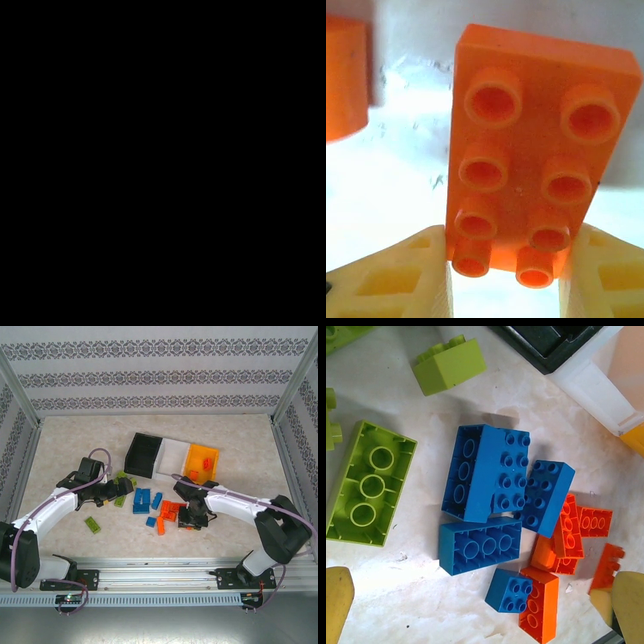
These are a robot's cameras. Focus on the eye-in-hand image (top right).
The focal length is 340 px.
1. How wide should I open the fingers to get around the orange brick at (541, 139)?
Options: 4.9cm | 3.0cm | 12.5cm | 7.8cm
3.0cm
2. Please tell me the depth of the orange brick at (541, 139) as seen from the camera.
Options: 12.6cm | 6.3cm | 25.0cm
6.3cm
